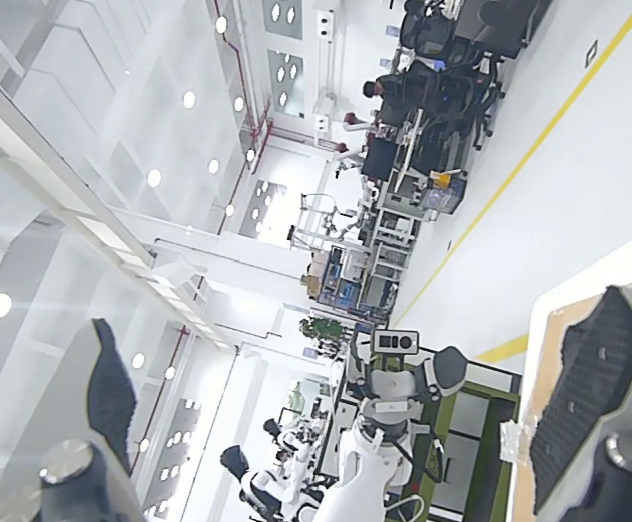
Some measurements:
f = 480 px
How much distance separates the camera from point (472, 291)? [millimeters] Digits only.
3648

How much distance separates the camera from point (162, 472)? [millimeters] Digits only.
6844

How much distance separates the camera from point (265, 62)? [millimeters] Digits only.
7328

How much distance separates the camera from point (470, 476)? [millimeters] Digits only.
2106

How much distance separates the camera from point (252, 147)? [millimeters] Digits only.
7529

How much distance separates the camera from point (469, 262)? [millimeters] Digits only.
3997

